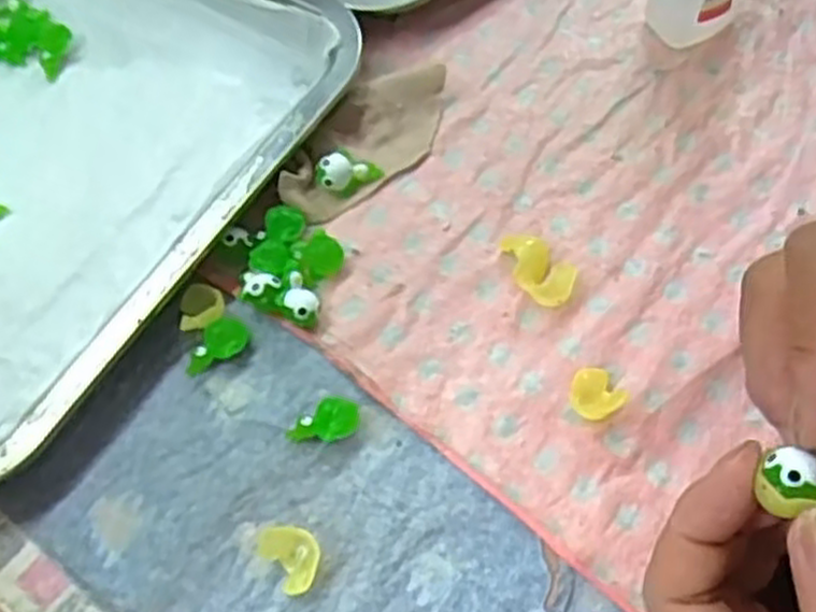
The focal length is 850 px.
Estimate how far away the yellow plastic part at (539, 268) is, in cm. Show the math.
Edge pixels: (504, 238), (570, 300)
Actual span ≈ 3.7 cm
Span in the image = √((570 - 504)² + (300 - 238)²) = 91 px
Distance = focal length · actual span / span in the image = 850 · 3.7 / 91 = 34.6 cm
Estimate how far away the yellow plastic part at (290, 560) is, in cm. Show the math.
Edge pixels: (290, 525), (290, 598)
Actual span ≈ 2.5 cm
Span in the image = 598 - 525 = 73 px
Distance = focal length · actual span / span in the image = 850 · 2.5 / 73 = 29.1 cm
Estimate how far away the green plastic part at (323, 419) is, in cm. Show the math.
Edge pixels: (291, 427), (359, 427)
Actual span ≈ 2.5 cm
Span in the image = 359 - 291 = 68 px
Distance = focal length · actual span / span in the image = 850 · 2.5 / 68 = 31.2 cm
